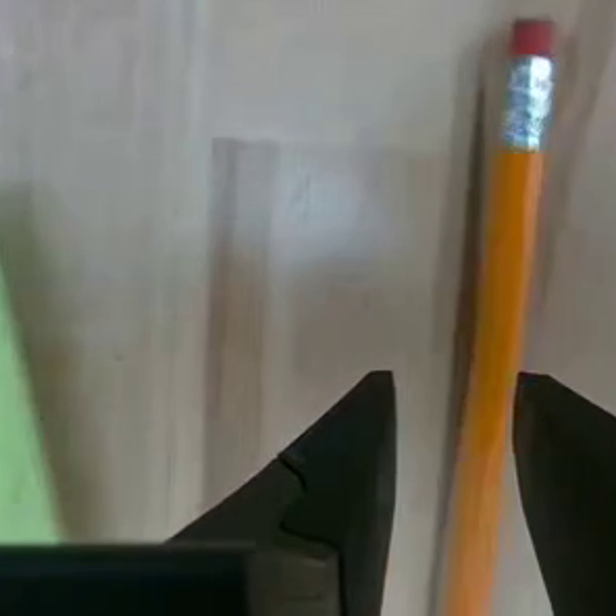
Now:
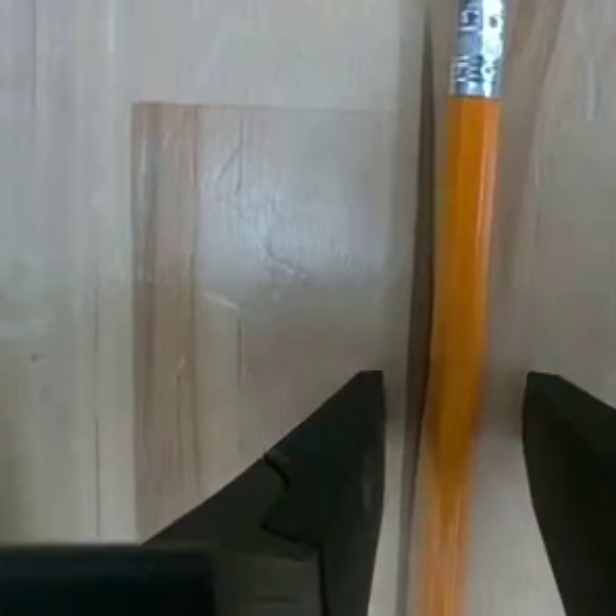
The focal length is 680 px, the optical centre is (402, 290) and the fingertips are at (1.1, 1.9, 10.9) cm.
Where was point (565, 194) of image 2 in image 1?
[597, 227]
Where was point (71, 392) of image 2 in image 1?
[150, 390]
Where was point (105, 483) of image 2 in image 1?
[176, 472]
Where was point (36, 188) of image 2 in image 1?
[126, 209]
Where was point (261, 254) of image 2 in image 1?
[323, 274]
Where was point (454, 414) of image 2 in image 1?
[485, 413]
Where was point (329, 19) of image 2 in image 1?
[394, 74]
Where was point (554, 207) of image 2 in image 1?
[588, 238]
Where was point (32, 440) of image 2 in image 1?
[114, 431]
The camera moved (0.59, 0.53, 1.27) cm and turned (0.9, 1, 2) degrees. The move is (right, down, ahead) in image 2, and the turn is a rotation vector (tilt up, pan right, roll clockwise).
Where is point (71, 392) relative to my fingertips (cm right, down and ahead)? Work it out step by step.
In image 1: (150, 390)
Lens distortion: small
Without the rotation = (150, 390) rotated by (-0.9, -1, -2) degrees = (140, 411)
Shift in x = 140 − 71 = 69 px
Pixels from centre = 140 − 402 = -262 px
Depth = (focal length × move right − pixels from centre × move ahead) ÷ shift = (680 × 0.59 − (-262) × 1.27) ÷ 69 = (401.2 − (-332.74)) ÷ 69 = 733.94 ÷ 69 = 10.6 cm
Right of the camera = (x − centre x) × depth ÷ focal length = (71 − 402) × 10.6 ÷ 680 = -5.2 cm
Down from the camera = (y − centre y) × depth ÷ focal length = (392 − 290) × 10.6 ÷ 680 = 1.6 cm
From the fingertips = (right, down, depth) − fingertips = (-5.2, 1.6, 10.6) − (1.1, 1.9, 10.9) = (-6.3, -0.3, -0.3) cm
Between the fingers? no
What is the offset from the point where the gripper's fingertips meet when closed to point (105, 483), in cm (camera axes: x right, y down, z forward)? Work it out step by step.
In image 1: (176, 472)
Lens distortion: small
Without the rotation = (176, 472) rotated by (-0.9, -1, -2) degrees = (168, 493)
Shift in x = 168 − 105 = 63 px
Pixels from centre = 168 − 402 = -234 px
Depth = (focal length × move right − pixels from centre × move ahead) ÷ shift = (680 × 0.59 − (-234) × 1.27) ÷ 63 = (401.2 − (-297.18)) ÷ 63 = 698.38 ÷ 63 = 11.1 cm
Right of the camera = (x − centre x) × depth ÷ focal length = (105 − 402) × 11.1 ÷ 680 = -4.8 cm
Down from the camera = (y − centre y) × depth ÷ focal length = (483 − 290) × 11.1 ÷ 680 = 3.2 cm
From the fingertips = (right, down, depth) − fingertips = (-4.8, 3.2, 11.1) − (1.1, 1.9, 10.9) = (-5.9, 1.3, 0.2) cm
Between the fingers? no
